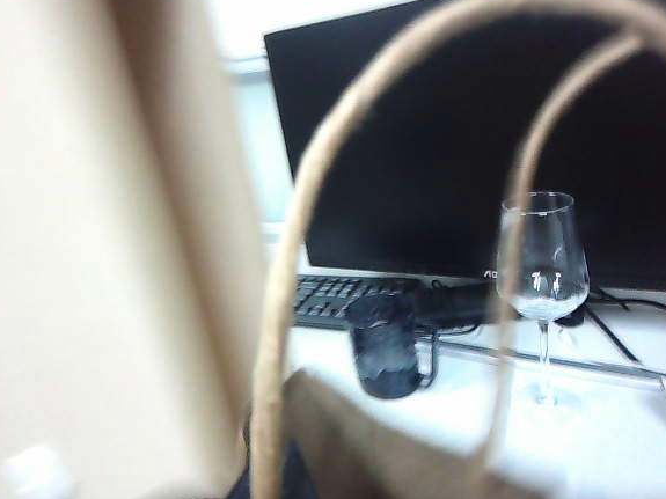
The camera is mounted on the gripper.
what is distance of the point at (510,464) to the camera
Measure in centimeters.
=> 47.8 cm
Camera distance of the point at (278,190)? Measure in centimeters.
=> 87.0 cm
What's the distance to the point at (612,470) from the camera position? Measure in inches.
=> 17.9 in
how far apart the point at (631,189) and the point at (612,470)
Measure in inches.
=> 10.1 in
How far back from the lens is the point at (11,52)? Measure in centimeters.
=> 17.1 cm
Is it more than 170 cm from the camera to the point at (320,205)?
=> nope
